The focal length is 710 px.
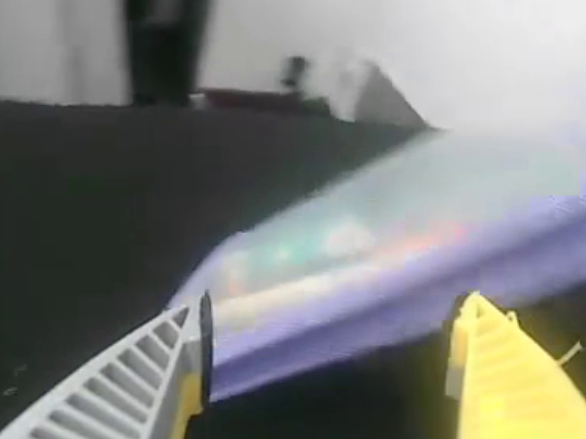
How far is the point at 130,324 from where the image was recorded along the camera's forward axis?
12.96 inches

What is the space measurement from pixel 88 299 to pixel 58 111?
0.167 m

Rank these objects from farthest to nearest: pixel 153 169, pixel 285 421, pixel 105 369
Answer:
pixel 153 169 → pixel 285 421 → pixel 105 369

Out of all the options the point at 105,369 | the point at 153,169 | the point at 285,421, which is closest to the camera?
the point at 105,369

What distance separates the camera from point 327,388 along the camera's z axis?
32.0 cm

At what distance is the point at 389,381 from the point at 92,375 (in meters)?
0.244

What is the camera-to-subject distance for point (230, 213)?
1.329 ft

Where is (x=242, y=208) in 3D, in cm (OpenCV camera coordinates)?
(-2.9, -0.6, 41.1)

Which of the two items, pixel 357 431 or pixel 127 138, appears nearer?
pixel 357 431

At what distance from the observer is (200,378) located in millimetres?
117

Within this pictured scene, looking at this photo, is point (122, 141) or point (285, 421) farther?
point (122, 141)

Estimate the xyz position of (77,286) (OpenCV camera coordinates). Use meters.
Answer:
(-0.103, 0.032, 0.342)

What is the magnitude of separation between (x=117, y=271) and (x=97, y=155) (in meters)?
0.102

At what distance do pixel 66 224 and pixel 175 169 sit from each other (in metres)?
0.081

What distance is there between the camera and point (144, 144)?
44.5cm

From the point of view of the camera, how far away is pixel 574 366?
35.8 cm

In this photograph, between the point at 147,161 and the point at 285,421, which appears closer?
the point at 285,421

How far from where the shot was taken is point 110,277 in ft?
1.151

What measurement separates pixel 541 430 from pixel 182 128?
0.395 meters

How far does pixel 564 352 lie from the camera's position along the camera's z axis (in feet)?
1.193

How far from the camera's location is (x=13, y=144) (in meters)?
0.420

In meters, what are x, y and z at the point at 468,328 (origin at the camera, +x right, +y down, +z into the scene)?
(0.029, 0.018, 0.120)
